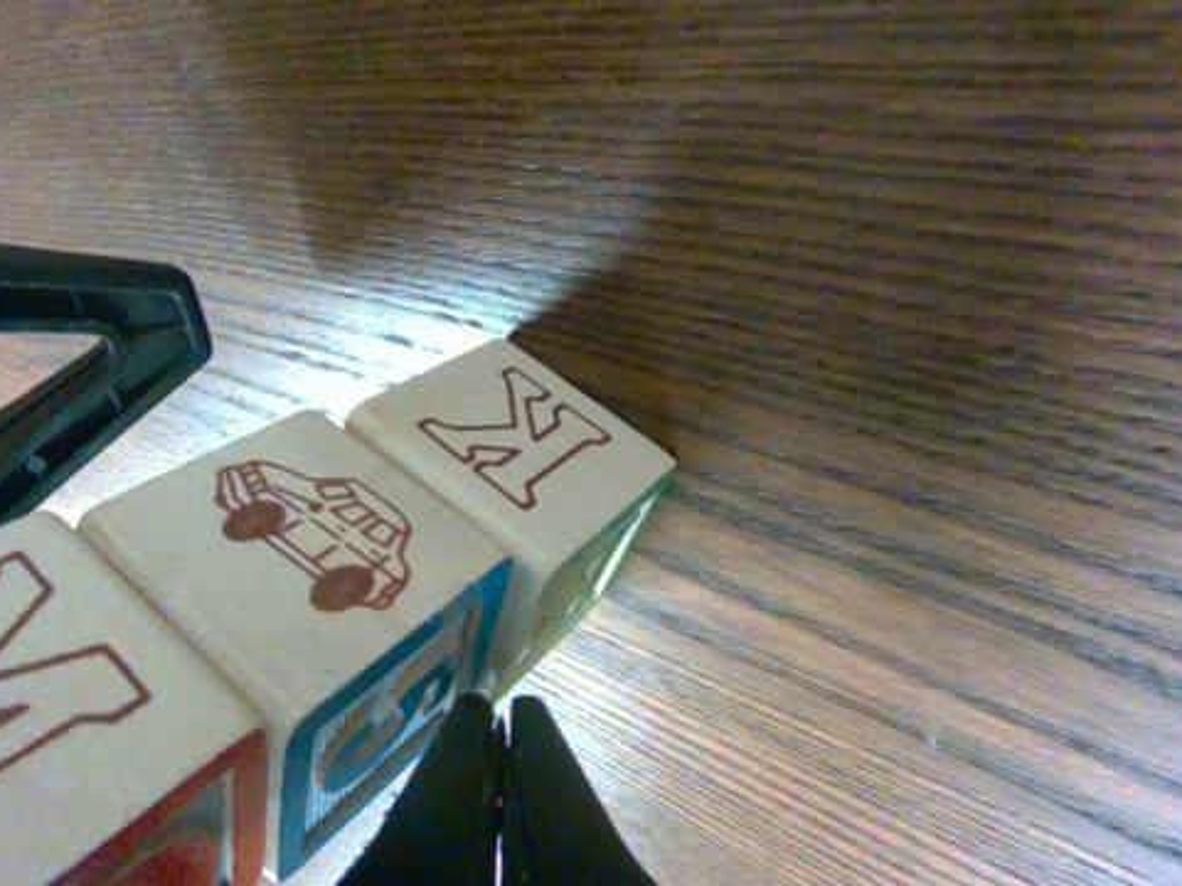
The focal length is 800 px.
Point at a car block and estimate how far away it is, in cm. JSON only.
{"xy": [318, 554], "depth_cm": 7.9}
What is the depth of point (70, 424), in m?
0.122
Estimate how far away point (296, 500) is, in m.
0.084
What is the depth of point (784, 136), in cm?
7.9
